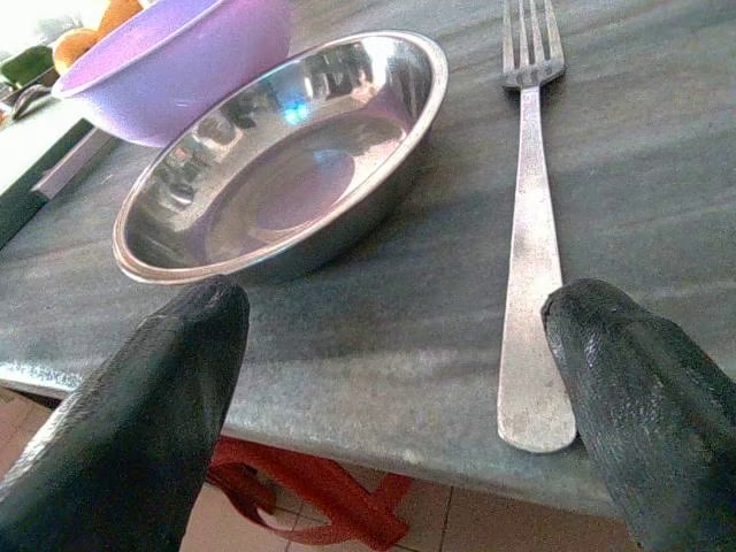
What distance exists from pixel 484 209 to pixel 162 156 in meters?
0.15

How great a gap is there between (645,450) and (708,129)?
0.10m

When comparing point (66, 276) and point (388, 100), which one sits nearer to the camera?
point (388, 100)

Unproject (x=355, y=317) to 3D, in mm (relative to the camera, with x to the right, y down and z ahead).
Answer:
(-3, 14, 137)

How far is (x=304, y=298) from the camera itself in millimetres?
151

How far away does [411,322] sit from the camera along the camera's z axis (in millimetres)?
127

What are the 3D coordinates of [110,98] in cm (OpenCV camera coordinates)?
(-12.1, -8.1, 21.8)

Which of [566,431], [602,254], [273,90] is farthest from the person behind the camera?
[273,90]

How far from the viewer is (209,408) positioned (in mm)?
77

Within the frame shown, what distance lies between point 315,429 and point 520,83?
0.462ft

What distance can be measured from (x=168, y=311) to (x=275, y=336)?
70 millimetres

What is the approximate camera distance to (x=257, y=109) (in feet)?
0.73

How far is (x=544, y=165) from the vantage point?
0.14 metres

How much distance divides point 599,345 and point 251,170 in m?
0.17

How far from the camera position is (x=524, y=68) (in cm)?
17.7

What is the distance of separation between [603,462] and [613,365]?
1.9 centimetres

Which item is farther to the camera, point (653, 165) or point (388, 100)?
point (388, 100)

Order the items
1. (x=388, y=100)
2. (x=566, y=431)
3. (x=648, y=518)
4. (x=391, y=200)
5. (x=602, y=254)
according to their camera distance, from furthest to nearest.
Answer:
(x=388, y=100) → (x=391, y=200) → (x=602, y=254) → (x=566, y=431) → (x=648, y=518)

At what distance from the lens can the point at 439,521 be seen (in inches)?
30.64

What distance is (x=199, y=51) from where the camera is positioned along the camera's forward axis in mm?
210

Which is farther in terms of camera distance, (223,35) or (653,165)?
(223,35)

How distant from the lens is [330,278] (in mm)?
151

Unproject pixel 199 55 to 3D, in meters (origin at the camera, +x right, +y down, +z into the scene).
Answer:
(-0.076, -0.098, 0.211)
